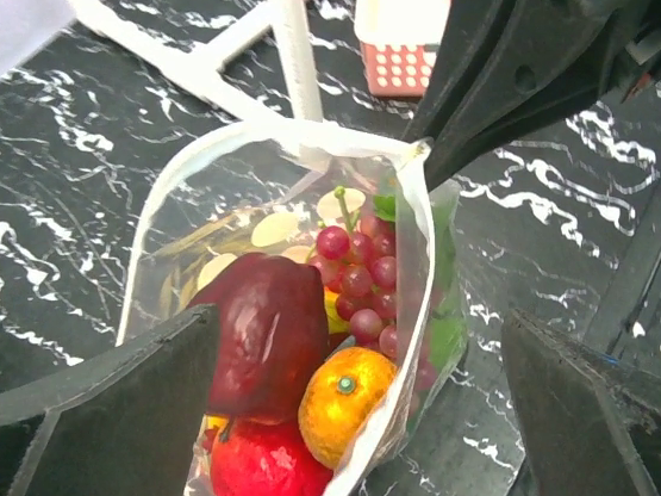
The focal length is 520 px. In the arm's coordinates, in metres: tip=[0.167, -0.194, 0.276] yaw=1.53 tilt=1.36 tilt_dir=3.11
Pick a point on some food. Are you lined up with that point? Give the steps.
Food: at (351, 379)
Going straight down, the gripper lands at: (370, 385)
Offset right in the image ≈ -0.008 m
Offset up in the image ≈ 0.002 m
Image right, in the arm's axes = (cos(yaw), sin(yaw)) = (cos(1.53), sin(1.53)) = (0.041, 0.999)
Image up, in the arm's axes = (-sin(yaw), cos(yaw)) = (-0.999, 0.041)
Move = offset right · image right + offset up · image up = -0.008 · (0.041, 0.999) + 0.002 · (-0.999, 0.041) = (-0.002, -0.008) m
New position = tip + move = (0.167, -0.194) + (-0.002, -0.008) = (0.165, -0.202) m
Length of the move = √((-0.002)² + (-0.008)²) = 0.008 m
Lined up (within 0.02 m)? 0.008 < 0.02, so yes
